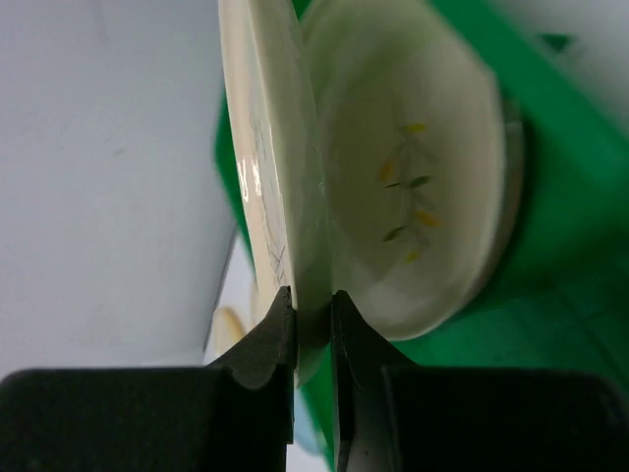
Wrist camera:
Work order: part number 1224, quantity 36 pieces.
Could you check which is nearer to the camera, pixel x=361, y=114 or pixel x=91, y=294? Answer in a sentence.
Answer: Pixel x=361, y=114 is nearer the lens.
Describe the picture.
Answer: A black gripper pinches a pale plate or dish upright beside another one with a small leaf pattern, in a green container next to a blurry whitish surface.
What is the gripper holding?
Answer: It is gripping the edge of a pale, off-white plate or shallow dish.
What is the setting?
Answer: In a green container
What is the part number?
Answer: The part number is 1224.
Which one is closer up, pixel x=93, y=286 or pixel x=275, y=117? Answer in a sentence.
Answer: Pixel x=275, y=117 is closest.
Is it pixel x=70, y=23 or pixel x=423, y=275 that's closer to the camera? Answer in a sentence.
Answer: Pixel x=423, y=275 is the nearer one.
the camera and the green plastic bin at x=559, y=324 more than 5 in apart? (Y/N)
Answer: Y.
